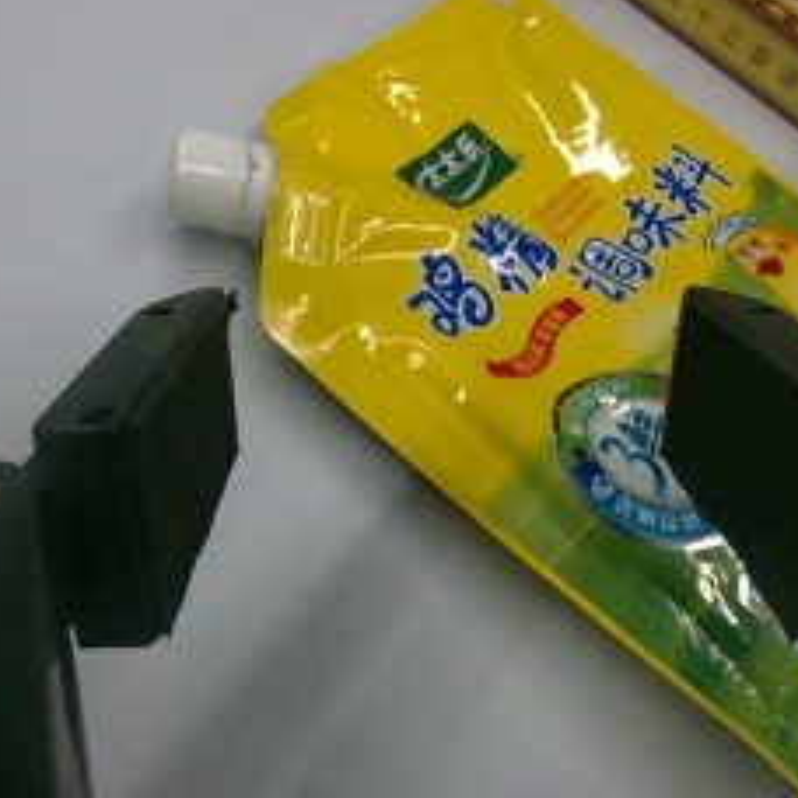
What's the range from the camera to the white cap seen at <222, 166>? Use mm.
roughly 158 mm

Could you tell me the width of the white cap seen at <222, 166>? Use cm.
roughly 2.1 cm

